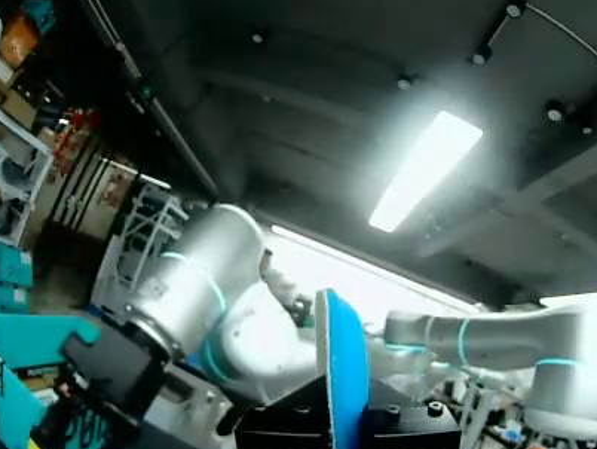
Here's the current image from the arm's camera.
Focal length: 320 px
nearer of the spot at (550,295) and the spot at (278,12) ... the spot at (278,12)
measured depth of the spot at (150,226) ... 3.96 meters
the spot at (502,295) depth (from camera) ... 3.99 meters
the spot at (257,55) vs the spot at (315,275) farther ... the spot at (315,275)
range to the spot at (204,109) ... 3.34 meters
